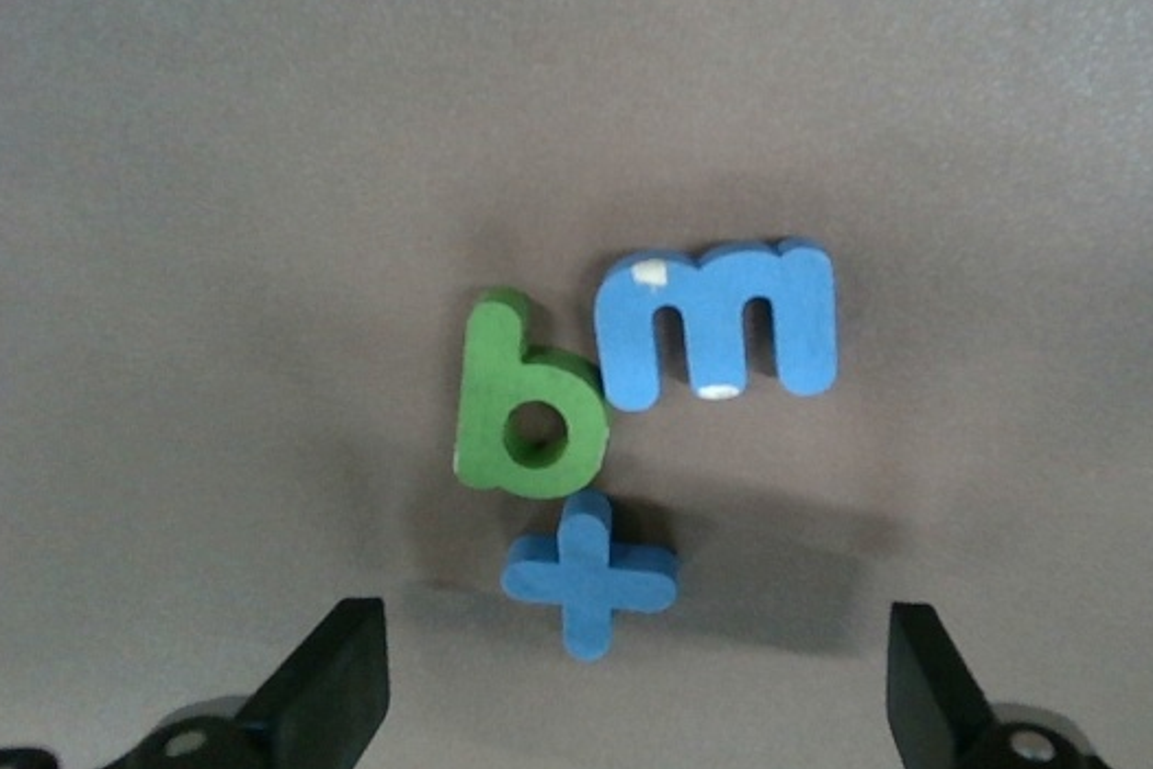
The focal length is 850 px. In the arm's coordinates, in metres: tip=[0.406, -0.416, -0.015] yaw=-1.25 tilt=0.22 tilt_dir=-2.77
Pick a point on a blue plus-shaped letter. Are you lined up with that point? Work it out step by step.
Blue plus-shaped letter: at (590, 575)
Going straight down, the gripper lands at: (637, 650)
Error right in the image ≈ -0.006 m
Error up in the image ≈ 0.025 m
Image right, in the arm's axes = (cos(yaw), sin(yaw)) = (cos(-1.25), sin(-1.25)) = (0.315, -0.949)
Image up, in the arm's axes = (-sin(yaw), cos(yaw)) = (0.949, 0.315)
Move = error right × image right + error up × image up = -0.006 × (0.315, -0.949) + 0.025 × (0.949, 0.315) = (0.022, 0.014) m
New position = tip + move = (0.406, -0.416) + (0.022, 0.014) = (0.428, -0.402) m
Distance to move = √(0.022² + 0.014²) = 0.026 m
Lined up (within 0.02 m)? 0.026 ≥ 0.02, so no
